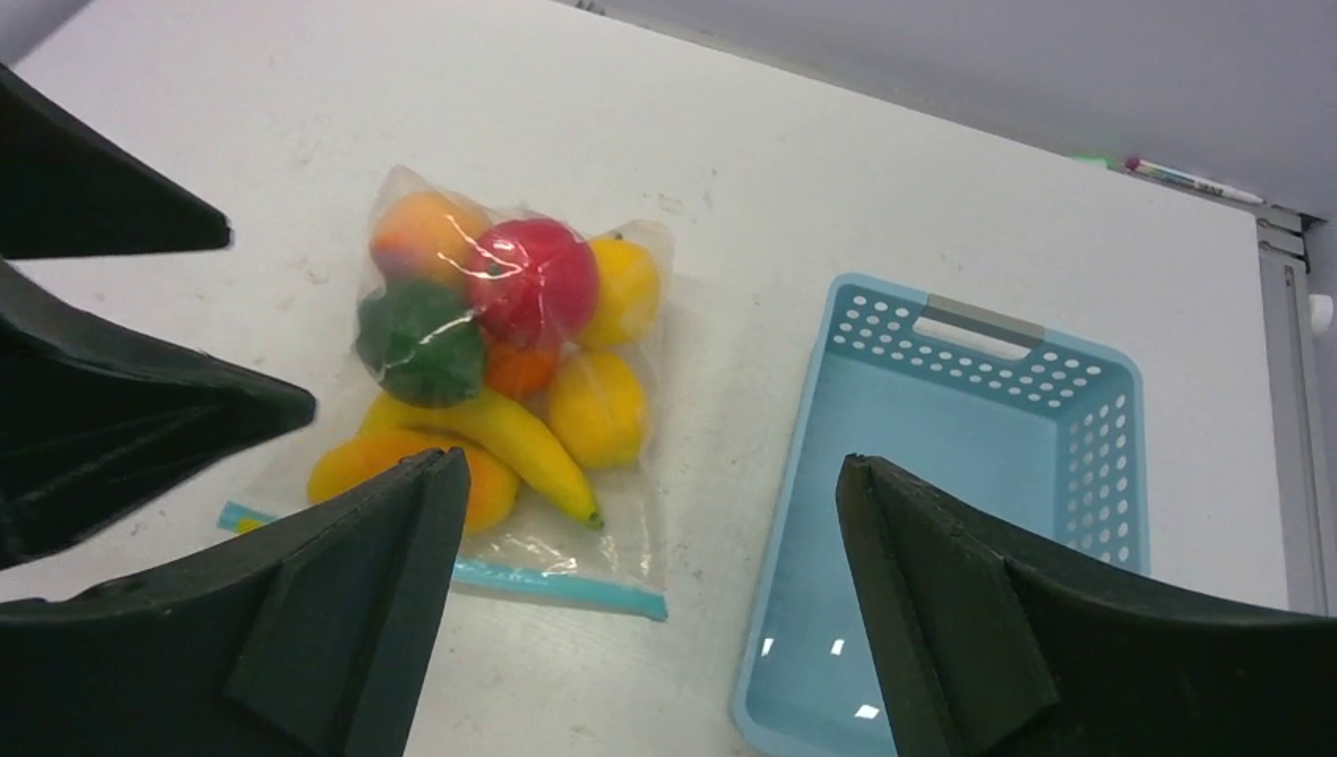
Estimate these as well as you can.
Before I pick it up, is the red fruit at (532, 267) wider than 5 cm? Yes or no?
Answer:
yes
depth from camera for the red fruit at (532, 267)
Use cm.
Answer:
It's about 37.2 cm away.
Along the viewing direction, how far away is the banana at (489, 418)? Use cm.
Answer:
Close to 41.0 cm.
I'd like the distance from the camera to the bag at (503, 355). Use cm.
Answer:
I'd estimate 39.5 cm.
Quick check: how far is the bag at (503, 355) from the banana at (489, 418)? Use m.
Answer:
They're about 0.042 m apart.
